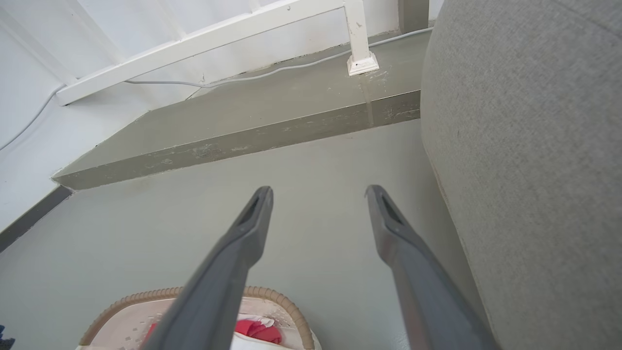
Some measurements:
1. Depth to point (352,154), please. (Unit: inches)
20.0 inches.
2. Depth of point (262,91) from the viewer (inches)?
25.7 inches.
3. Estimate, in the real 3D scene, the distance from point (352,154) to point (87,196). (Unit: inches)
32.6 inches.
4. I need the actual distance from point (295,234) to point (262,91), not the on-screen one. (Unit: inches)
16.4 inches.
5. Checking: how far is point (295,234) from my camera right now (inches)?
16.9 inches.
6. Along the viewing direction, how far away is point (87,196) (inches)?
28.3 inches.
7. Distance of point (387,91) from the lens (inches)?
19.4 inches.
